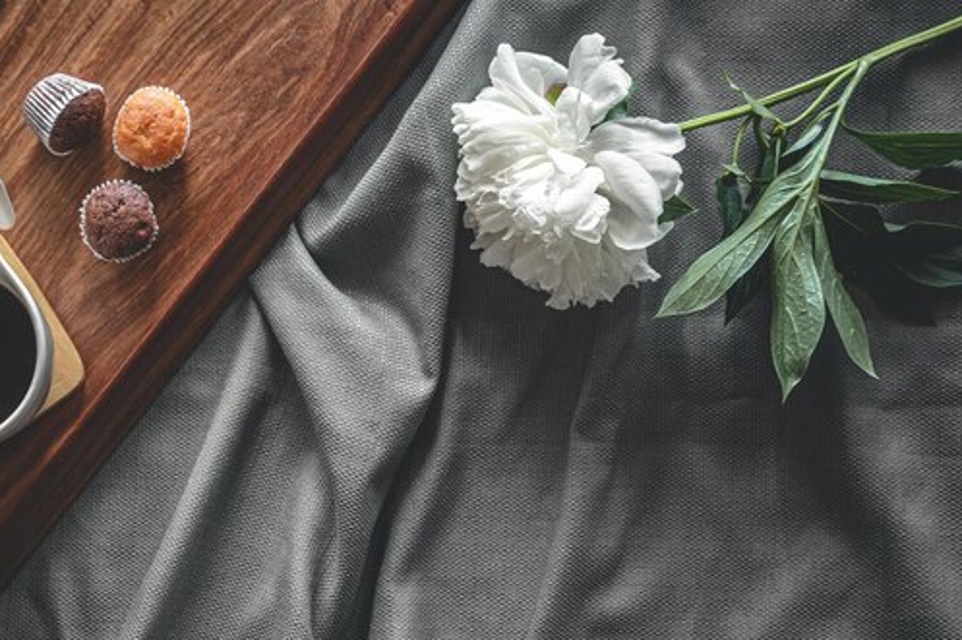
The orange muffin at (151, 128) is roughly 33 mm across.
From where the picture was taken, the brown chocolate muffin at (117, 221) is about 801 mm away.
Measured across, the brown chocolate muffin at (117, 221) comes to 36 mm.
